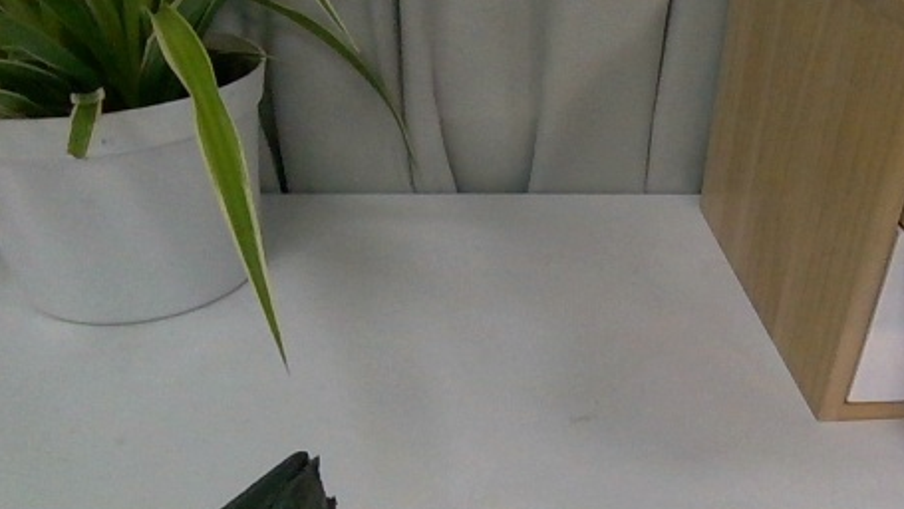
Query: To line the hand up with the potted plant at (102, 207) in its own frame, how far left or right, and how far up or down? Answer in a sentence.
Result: The gripper should go 10.0 in left and 3.4 in down.
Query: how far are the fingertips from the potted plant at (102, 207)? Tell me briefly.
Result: Around 16.2 in to the potted plant at (102, 207).
